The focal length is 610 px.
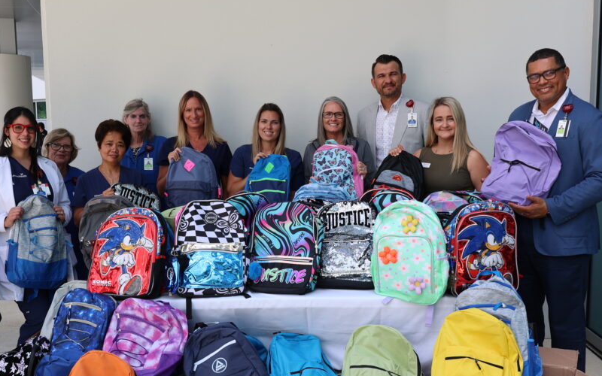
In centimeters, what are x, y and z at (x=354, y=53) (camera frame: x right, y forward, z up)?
(48, 561, 120)

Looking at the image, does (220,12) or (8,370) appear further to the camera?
(220,12)

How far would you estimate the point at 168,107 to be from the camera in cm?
557

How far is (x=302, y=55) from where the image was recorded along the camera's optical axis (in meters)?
5.61

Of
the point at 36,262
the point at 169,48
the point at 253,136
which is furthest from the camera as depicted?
the point at 169,48

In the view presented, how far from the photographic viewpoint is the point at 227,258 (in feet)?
10.4

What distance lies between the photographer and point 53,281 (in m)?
3.53

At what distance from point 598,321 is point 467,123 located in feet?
6.39

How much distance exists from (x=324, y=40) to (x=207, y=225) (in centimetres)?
289

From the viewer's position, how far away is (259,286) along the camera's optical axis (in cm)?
320

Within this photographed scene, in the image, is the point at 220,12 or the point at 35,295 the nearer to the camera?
the point at 35,295

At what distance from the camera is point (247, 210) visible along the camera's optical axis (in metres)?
3.52

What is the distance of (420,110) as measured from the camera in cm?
482

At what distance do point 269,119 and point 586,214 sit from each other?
2.15 metres

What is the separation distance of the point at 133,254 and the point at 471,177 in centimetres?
203

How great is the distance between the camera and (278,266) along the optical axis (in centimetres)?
321

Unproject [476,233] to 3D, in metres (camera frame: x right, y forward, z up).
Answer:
(0.89, 3.15, -0.23)

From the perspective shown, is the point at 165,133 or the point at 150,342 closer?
the point at 150,342

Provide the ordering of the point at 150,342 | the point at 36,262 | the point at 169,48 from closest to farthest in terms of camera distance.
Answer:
the point at 150,342
the point at 36,262
the point at 169,48

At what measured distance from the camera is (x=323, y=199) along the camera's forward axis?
3610 millimetres

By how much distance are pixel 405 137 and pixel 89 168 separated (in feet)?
9.53

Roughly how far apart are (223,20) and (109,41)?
1.04 metres

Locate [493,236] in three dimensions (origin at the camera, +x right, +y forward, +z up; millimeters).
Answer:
(973, 3158, -248)
